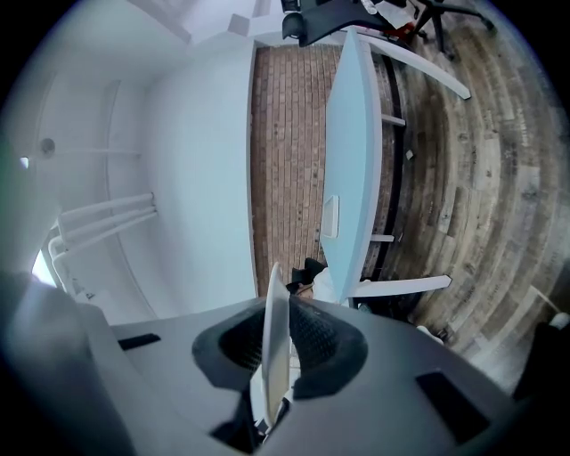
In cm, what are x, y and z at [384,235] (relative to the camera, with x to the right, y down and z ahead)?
(97.7, 4.8, 115.3)

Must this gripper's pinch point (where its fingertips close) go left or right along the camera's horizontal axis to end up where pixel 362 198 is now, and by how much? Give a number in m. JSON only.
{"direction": "right", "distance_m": 0.257}

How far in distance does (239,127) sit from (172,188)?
1.000 metres

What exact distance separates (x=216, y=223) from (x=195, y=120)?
3.564 ft

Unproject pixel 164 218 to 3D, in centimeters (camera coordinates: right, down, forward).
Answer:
(-152.4, -15.2, 135.5)

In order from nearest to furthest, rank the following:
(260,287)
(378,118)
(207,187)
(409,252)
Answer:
(378,118)
(409,252)
(207,187)
(260,287)

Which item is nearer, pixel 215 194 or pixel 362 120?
pixel 362 120

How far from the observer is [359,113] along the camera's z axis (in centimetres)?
34.7

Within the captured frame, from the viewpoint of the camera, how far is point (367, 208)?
40.6 centimetres

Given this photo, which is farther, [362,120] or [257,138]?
[257,138]

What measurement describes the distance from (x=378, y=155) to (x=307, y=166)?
835mm

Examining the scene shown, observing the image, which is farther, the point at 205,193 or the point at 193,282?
the point at 193,282

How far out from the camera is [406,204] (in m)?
0.954

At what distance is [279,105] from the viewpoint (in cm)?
96.1

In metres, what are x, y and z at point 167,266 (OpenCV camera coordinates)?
(-1.774, 0.545, 1.617)

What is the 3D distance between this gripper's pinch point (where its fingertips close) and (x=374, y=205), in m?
0.453

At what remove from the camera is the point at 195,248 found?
1.410 m

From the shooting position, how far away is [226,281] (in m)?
1.496

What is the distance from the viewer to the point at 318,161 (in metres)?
1.083

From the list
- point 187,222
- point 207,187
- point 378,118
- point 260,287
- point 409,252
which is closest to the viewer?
point 378,118

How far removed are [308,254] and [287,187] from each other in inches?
27.70

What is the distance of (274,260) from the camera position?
1.459m

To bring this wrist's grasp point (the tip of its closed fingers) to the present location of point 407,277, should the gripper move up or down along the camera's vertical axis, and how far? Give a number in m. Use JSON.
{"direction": "down", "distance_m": 0.353}

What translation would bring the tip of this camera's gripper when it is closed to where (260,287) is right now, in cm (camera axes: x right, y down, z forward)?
(-30.6, 66.3, 150.7)

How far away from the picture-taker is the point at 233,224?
124.4 cm

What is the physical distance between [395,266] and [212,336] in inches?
60.36

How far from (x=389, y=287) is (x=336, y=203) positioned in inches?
19.66
